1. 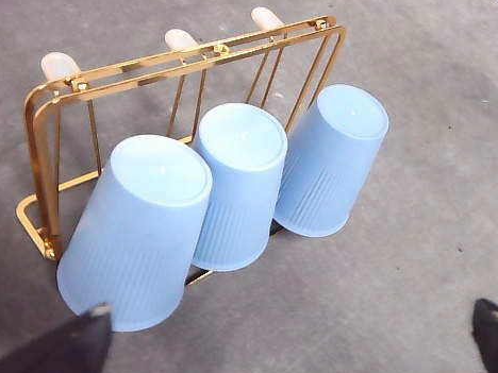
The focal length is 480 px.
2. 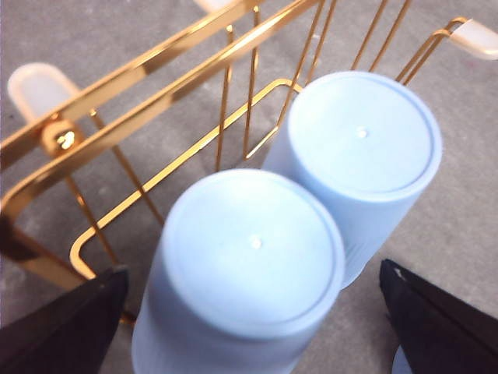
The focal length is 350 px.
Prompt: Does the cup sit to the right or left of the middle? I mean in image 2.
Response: right

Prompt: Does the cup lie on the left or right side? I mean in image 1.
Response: left

